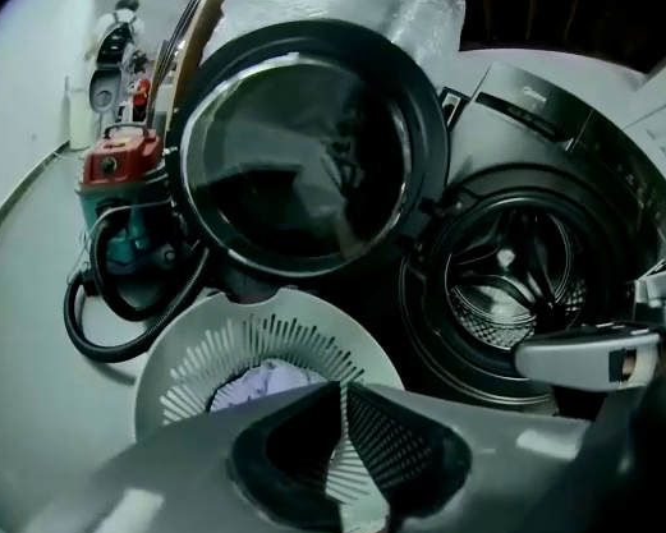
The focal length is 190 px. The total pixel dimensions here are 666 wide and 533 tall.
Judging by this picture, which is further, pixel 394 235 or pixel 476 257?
pixel 476 257

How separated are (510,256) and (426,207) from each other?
0.577 m

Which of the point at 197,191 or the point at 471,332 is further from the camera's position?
the point at 471,332

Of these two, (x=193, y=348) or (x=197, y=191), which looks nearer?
(x=197, y=191)

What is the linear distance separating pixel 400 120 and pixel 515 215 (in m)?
0.641

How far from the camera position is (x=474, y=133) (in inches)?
10.66

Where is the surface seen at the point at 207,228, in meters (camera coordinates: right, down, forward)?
(-0.164, -0.053, 0.229)

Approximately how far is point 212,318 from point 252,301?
0.074 m

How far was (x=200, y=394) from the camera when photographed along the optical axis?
0.861ft

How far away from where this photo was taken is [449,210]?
0.341 metres

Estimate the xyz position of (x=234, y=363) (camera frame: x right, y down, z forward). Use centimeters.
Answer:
(-19.6, 18.7, 32.8)

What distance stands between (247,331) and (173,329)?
14.4 cm

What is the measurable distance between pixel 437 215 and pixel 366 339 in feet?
0.879

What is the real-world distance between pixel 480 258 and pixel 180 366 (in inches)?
36.99

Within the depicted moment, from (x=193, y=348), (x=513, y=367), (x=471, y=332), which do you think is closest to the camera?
(x=193, y=348)

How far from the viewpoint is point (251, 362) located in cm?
35.2

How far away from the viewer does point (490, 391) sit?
1.030 feet

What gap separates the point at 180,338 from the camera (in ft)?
0.708

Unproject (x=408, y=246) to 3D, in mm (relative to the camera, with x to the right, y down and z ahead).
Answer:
(149, -43, 368)

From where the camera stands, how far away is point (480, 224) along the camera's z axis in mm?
313

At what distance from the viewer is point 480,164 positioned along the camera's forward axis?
0.904 feet

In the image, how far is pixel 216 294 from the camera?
0.841 feet

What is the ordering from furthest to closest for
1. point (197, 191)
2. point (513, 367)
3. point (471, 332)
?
point (471, 332) > point (513, 367) > point (197, 191)
